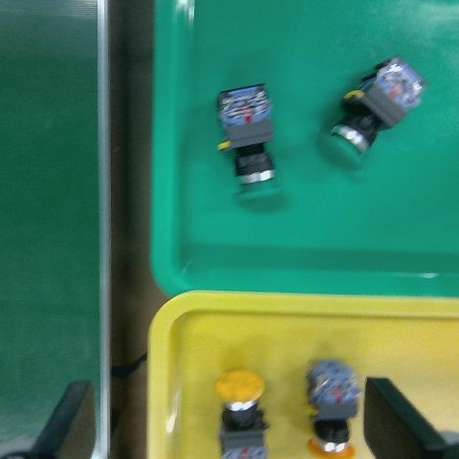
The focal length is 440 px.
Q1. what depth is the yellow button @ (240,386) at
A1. 13.6 in

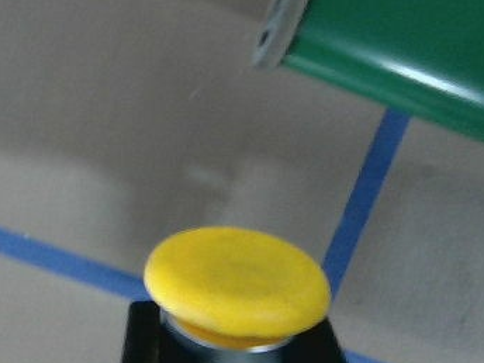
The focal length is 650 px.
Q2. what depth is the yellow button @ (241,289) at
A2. 5.4 in

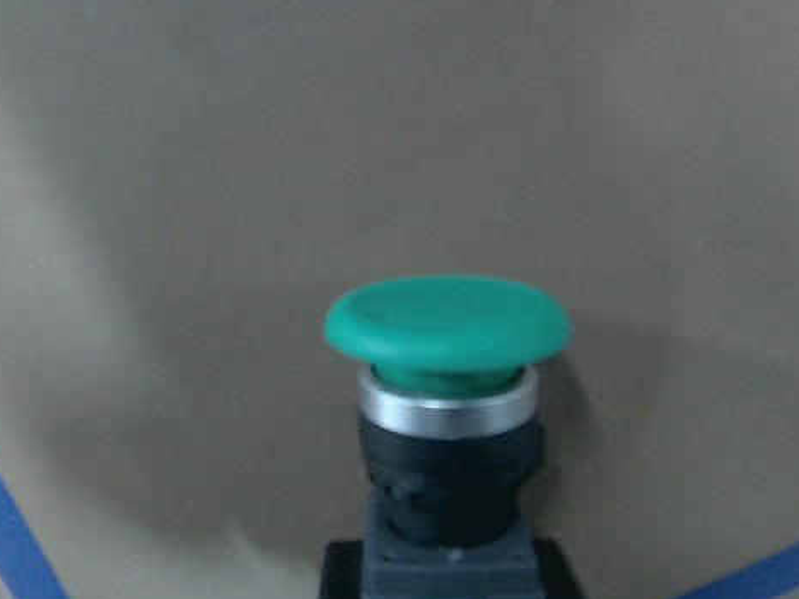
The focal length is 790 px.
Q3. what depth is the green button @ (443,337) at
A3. 4.7 in

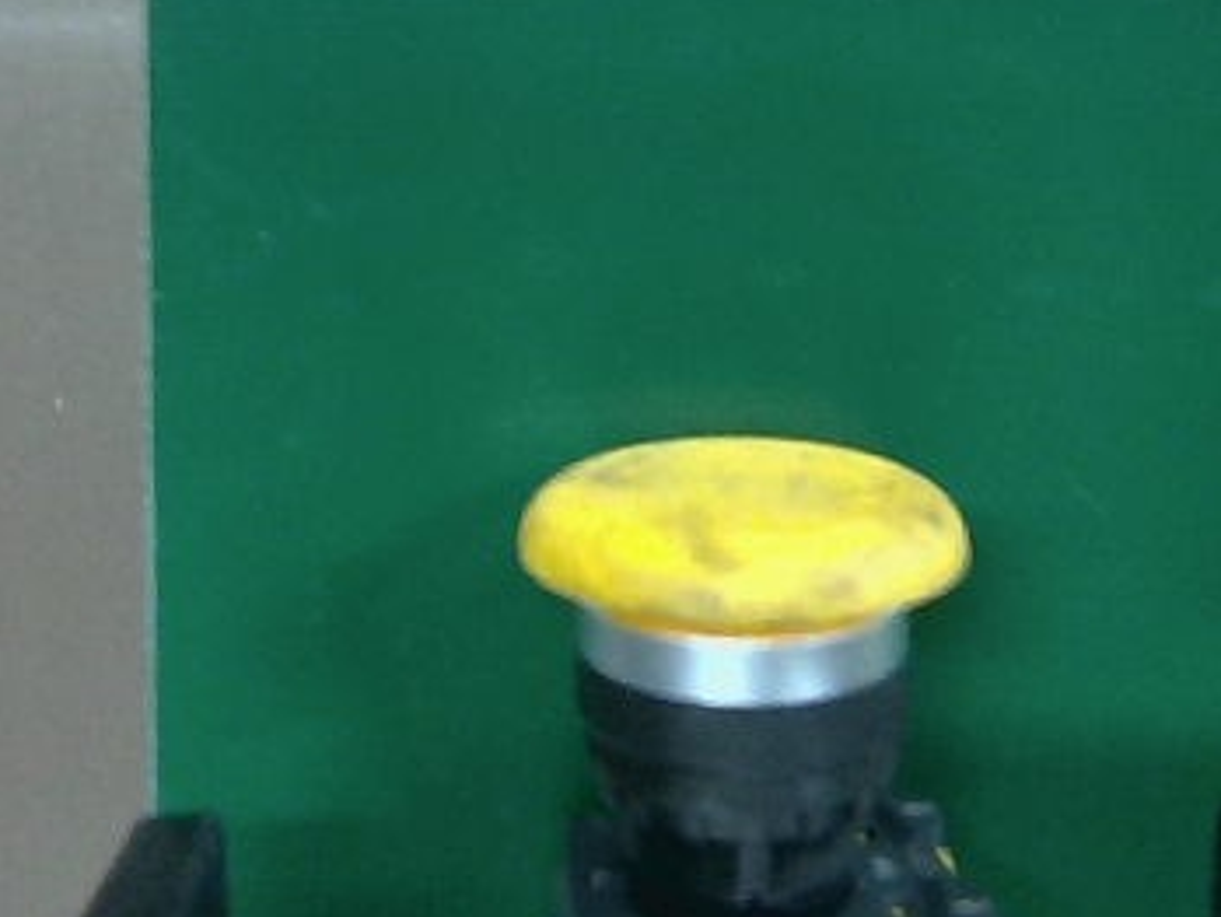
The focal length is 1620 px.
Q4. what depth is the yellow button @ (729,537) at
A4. 5.7 in

